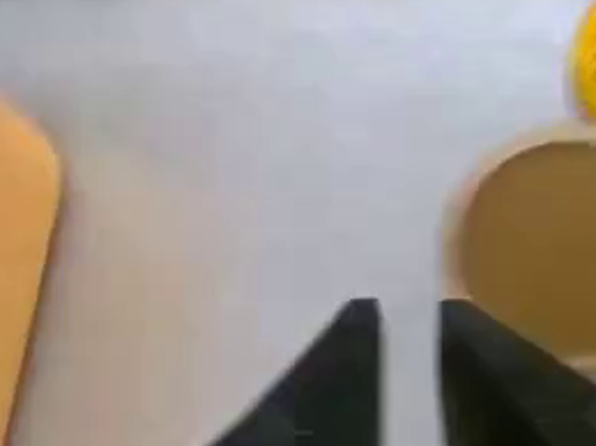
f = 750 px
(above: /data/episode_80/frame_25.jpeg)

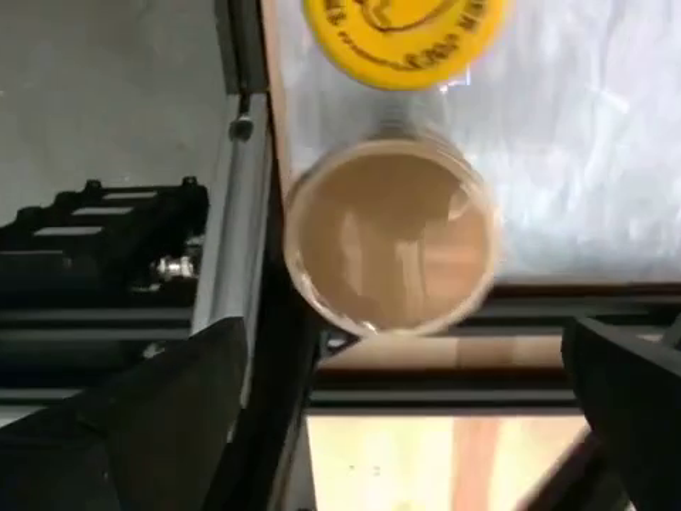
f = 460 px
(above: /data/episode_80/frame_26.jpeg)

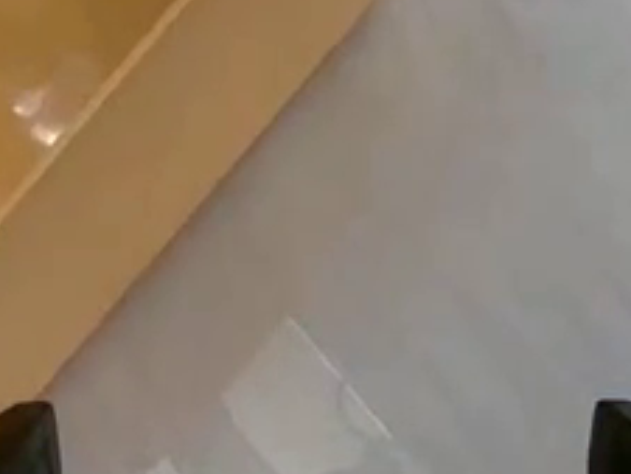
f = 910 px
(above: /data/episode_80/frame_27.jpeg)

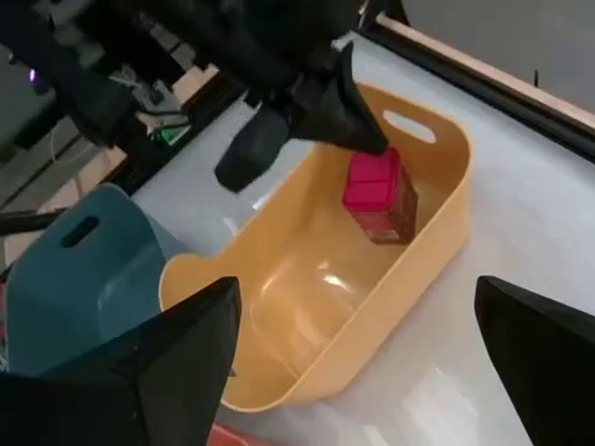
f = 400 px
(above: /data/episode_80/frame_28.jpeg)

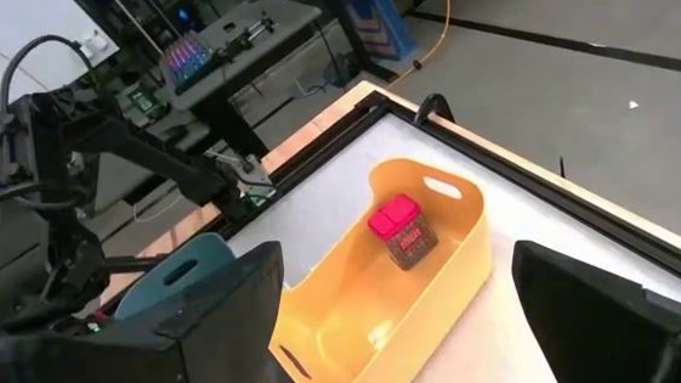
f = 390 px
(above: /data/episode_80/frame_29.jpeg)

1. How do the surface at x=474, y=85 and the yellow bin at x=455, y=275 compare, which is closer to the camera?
the yellow bin at x=455, y=275
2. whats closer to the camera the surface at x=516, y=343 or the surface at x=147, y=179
the surface at x=516, y=343
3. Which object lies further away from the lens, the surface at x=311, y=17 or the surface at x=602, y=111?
the surface at x=602, y=111
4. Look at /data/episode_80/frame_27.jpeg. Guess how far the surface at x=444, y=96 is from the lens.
30.5 centimetres
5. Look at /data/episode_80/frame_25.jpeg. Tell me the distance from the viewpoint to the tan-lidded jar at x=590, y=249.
15.9 centimetres
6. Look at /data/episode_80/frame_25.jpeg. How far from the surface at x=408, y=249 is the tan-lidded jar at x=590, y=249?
14.4 centimetres
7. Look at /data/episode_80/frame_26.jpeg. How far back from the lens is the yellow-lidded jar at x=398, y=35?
11.7 centimetres
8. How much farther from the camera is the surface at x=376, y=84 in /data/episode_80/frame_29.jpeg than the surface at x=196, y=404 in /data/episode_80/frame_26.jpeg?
257.6 centimetres
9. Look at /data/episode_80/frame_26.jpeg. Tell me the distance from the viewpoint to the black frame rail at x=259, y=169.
23.1 centimetres
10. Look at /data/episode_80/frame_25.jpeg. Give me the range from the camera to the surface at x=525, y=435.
6.8 centimetres
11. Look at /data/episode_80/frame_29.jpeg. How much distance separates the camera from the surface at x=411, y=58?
265.5 centimetres
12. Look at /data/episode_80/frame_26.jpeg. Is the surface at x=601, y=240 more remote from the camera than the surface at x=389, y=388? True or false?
false
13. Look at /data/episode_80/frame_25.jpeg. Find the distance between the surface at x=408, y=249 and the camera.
30.2 centimetres
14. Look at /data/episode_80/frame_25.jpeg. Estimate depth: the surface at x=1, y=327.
35.5 centimetres
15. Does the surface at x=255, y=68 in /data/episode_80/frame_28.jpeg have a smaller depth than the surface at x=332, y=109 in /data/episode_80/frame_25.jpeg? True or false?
true
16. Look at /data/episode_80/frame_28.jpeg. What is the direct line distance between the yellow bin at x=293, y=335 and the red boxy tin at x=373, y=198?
17.1 centimetres
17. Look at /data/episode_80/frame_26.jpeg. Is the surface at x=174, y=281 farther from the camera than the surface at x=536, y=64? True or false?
true
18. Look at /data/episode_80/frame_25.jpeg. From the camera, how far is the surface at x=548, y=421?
6.8 centimetres
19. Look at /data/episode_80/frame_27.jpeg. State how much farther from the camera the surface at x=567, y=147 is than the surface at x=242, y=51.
5.5 centimetres
